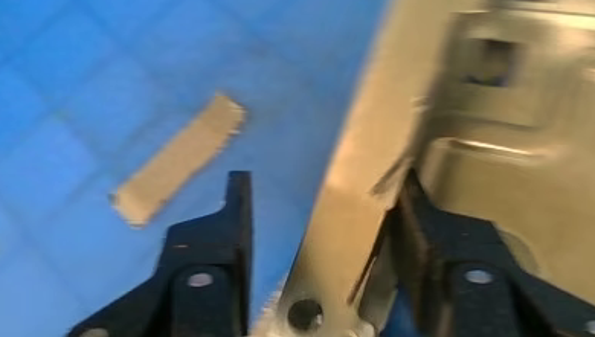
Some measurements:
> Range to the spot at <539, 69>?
It's 17.3 centimetres away.
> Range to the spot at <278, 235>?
It's 17.5 centimetres away.
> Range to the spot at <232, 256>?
It's 12.5 centimetres away.
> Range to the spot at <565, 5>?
It's 17.0 centimetres away.
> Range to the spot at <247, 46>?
It's 20.2 centimetres away.
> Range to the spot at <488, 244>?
It's 12.9 centimetres away.
